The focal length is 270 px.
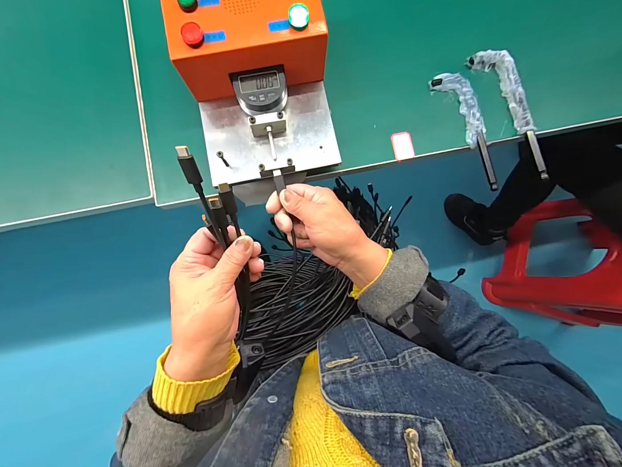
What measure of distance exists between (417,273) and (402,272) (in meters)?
0.017

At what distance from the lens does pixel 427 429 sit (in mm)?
151

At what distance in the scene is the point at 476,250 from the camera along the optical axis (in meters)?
1.097

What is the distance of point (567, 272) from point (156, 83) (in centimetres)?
164.8

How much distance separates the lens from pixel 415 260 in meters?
0.285

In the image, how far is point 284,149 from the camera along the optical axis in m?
0.308

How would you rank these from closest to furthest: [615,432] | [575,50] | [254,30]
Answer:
[615,432]
[254,30]
[575,50]

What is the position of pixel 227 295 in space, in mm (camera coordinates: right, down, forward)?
(-68, 51, 221)

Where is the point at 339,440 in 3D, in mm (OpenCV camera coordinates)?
(19, 139, 180)

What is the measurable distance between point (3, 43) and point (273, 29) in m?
1.180

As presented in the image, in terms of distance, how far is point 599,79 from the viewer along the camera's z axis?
0.733 metres

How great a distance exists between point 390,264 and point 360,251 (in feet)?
0.108

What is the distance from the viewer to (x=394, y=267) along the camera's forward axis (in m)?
0.275

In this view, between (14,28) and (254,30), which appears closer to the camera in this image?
(254,30)

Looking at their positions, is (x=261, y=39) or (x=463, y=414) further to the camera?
(x=261, y=39)

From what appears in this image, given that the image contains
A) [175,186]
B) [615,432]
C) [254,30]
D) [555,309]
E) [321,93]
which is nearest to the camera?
[615,432]

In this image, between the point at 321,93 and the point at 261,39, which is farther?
the point at 321,93

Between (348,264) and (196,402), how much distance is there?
18.6cm

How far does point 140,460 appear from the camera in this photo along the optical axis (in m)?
0.218

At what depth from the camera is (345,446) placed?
0.176 meters

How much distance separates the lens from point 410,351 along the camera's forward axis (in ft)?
0.705

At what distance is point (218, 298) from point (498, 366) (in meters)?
0.249

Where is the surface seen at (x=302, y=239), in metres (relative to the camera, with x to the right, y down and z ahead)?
(-0.010, 0.007, 0.297)
